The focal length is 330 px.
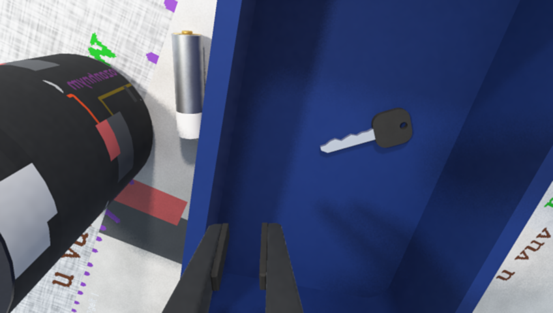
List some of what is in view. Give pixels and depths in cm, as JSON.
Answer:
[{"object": "key", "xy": [379, 132], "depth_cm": 17.3}, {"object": "can", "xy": [61, 158], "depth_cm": 10.6}, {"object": "battery", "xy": [188, 81], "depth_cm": 15.7}, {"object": "bin", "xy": [368, 195], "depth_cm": 19.2}]

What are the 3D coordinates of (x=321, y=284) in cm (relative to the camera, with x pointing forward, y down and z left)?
(21.8, 8.4, -2.9)

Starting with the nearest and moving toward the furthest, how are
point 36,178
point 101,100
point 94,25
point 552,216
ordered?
1. point 36,178
2. point 101,100
3. point 94,25
4. point 552,216

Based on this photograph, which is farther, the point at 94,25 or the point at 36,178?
the point at 94,25

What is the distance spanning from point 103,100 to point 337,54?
10.8 centimetres

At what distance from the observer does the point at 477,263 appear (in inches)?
5.67

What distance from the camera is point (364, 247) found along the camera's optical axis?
0.676 feet

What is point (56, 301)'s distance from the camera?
23.2 cm

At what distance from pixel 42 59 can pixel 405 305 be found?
223 millimetres

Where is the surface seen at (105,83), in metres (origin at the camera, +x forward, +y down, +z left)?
(0.148, -0.032, 0.076)

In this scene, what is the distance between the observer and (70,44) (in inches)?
6.49

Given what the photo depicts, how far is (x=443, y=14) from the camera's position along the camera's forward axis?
15.4 cm

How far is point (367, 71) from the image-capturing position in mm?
164

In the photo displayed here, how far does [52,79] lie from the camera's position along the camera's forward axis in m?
0.125

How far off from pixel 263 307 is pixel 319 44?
151mm

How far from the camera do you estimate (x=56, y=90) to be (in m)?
0.121

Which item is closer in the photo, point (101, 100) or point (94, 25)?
point (101, 100)

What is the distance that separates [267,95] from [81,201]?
0.314 ft
